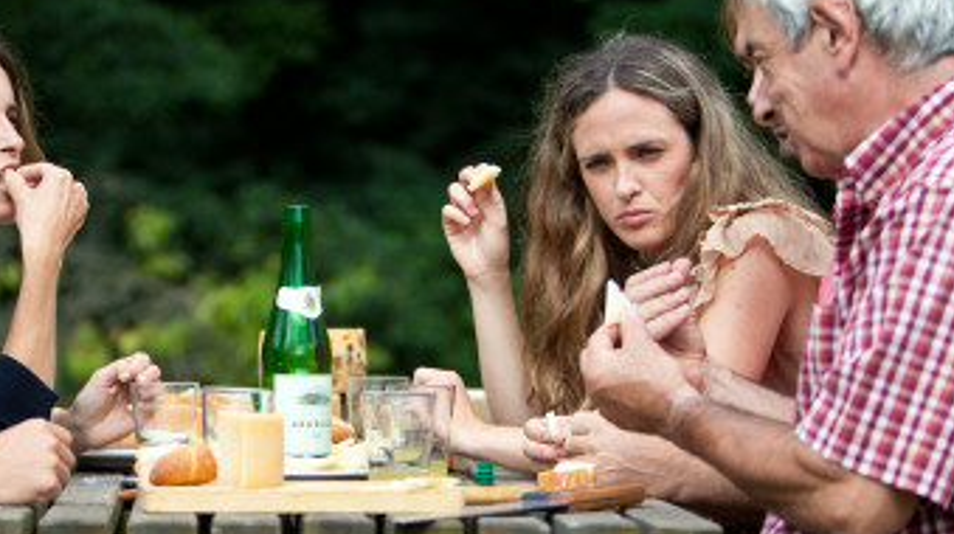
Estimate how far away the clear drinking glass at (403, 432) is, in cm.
271.1
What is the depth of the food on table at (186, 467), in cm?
264.3
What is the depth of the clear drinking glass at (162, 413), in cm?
328.3
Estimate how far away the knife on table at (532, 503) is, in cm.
257.2
